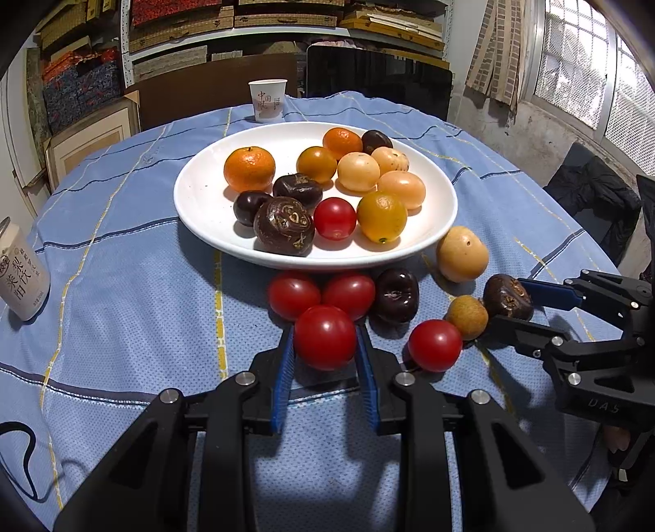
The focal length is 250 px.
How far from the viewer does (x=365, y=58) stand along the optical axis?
6.782 ft

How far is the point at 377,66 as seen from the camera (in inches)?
79.86

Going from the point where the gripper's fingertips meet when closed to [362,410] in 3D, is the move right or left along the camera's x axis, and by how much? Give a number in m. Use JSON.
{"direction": "right", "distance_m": 0.020}

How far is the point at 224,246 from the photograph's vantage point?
13.3 cm

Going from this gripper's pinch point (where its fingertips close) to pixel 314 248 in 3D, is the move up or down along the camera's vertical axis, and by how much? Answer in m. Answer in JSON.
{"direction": "up", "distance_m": 0.050}

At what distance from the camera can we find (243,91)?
3.213ft

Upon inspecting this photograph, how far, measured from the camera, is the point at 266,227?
147 millimetres

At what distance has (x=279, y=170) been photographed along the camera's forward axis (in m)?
0.258

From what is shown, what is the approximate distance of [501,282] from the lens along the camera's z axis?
5.31 inches

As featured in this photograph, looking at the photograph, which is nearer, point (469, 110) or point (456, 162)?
point (456, 162)

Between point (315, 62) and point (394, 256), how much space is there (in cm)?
129.7

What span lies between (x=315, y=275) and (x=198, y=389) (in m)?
0.093

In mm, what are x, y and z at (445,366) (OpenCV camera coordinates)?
(64, 51, 115)

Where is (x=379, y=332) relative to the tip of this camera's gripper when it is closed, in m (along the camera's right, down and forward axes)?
(0.033, 0.003, 0.015)

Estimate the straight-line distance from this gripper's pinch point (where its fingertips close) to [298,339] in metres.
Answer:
0.025

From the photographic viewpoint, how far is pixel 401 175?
20.5 centimetres

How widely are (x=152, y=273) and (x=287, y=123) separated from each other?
245 mm

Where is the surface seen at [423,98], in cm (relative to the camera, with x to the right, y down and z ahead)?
(63.7, -109.6, 124.4)

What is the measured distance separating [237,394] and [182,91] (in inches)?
53.80

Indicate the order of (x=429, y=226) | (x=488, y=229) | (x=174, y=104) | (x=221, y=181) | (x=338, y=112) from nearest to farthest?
(x=429, y=226)
(x=488, y=229)
(x=221, y=181)
(x=338, y=112)
(x=174, y=104)

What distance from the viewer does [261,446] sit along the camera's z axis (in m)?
0.098

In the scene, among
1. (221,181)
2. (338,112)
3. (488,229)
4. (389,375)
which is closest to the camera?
(389,375)

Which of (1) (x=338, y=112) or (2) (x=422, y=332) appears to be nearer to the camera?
(2) (x=422, y=332)

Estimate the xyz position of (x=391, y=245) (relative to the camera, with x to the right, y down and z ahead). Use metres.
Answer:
(0.049, -0.018, 0.179)

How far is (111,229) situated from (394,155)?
1.011 feet

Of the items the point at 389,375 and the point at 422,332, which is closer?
the point at 389,375

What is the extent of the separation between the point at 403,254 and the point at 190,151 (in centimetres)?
35.7
